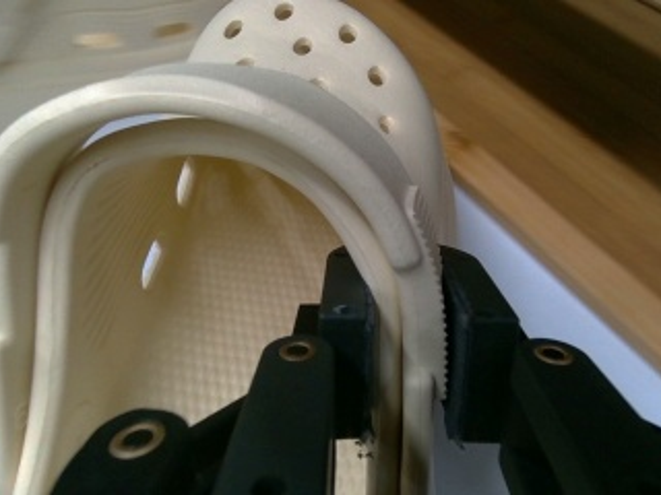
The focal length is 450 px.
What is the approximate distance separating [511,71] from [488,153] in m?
0.07

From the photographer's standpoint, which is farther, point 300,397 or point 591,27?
point 591,27

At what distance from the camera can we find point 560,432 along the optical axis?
0.172 feet

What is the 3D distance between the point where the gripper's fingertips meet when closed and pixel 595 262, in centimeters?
12.0

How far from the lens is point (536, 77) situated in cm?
25.4

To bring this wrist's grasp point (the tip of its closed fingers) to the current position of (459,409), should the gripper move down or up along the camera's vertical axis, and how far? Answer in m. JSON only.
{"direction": "down", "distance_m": 0.021}

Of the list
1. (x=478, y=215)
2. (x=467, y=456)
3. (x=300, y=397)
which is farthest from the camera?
(x=478, y=215)

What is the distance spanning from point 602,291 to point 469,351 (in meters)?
0.14

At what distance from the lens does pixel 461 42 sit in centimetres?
27.2

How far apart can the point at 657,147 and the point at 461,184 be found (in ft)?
0.36

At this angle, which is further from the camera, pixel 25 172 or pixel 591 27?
pixel 591 27

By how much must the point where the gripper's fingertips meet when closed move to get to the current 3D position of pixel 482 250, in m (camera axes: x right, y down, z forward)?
(0.053, -0.005, 0.086)

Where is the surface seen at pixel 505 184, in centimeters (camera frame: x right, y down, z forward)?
(8.3, -3.0, 20.8)

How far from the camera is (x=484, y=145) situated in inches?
8.95

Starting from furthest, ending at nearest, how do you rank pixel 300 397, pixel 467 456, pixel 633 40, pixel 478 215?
pixel 633 40
pixel 478 215
pixel 467 456
pixel 300 397

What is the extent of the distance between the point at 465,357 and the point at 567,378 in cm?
1.6

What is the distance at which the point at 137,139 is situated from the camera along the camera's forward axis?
80 millimetres

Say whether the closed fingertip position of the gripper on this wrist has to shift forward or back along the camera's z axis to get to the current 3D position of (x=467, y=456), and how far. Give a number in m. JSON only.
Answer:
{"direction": "forward", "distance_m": 0.048}

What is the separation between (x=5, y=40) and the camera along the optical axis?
207 mm

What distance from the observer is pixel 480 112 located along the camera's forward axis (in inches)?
9.47

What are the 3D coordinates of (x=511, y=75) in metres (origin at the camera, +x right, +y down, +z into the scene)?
(0.106, -0.101, 0.256)

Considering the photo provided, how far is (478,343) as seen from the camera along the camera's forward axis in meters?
0.07

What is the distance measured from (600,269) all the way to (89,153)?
186 millimetres

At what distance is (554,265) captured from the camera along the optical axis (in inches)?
7.33

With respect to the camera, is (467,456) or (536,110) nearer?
(467,456)

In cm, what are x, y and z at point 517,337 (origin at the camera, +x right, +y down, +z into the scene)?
(3.1, 1.5, 7.2)
